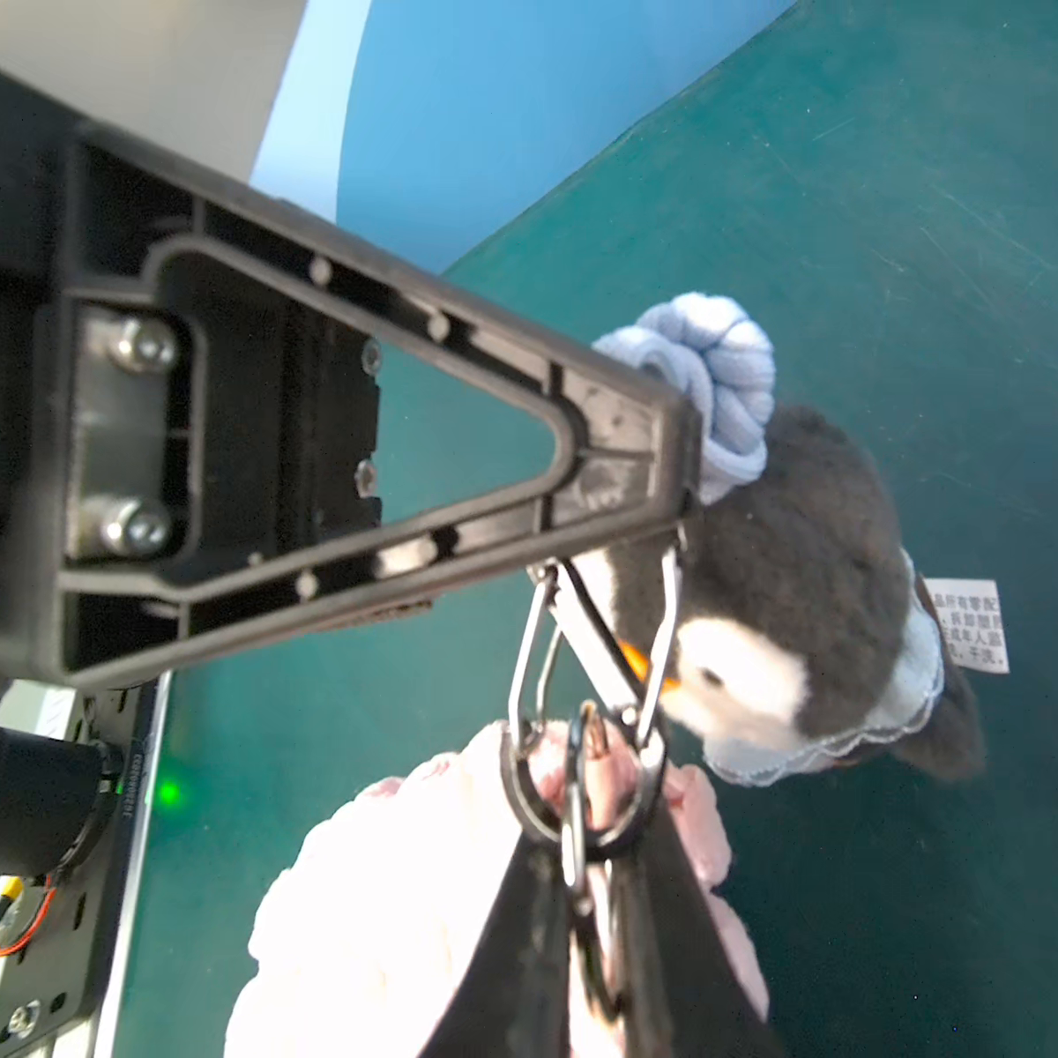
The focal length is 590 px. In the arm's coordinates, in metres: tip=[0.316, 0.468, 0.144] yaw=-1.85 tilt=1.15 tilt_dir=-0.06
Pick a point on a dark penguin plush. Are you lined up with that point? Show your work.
Dark penguin plush: at (798, 718)
Where the gripper would land if lowered vertically: (574, 841)
Gap right in the image ≈ 0.034 m
Gap up in the image ≈ 0.025 m
Image right, in the arm's axes = (cos(yaw), sin(yaw)) = (cos(-1.85), sin(-1.85)) = (-0.276, -0.961)
Image up, in the arm's axes = (-sin(yaw), cos(yaw)) = (0.961, -0.276)
Move = gap right × image right + gap up × image up = 0.034 × (-0.276, -0.961) + 0.025 × (0.961, -0.276) = (0.015, -0.040) m
New position = tip + move = (0.316, 0.468) + (0.015, -0.040) = (0.331, 0.428) m
Distance to move = √(0.015² + (-0.040)²) = 0.043 m
Lined up (within 0.02 m)? 0.043 ≥ 0.02, so no
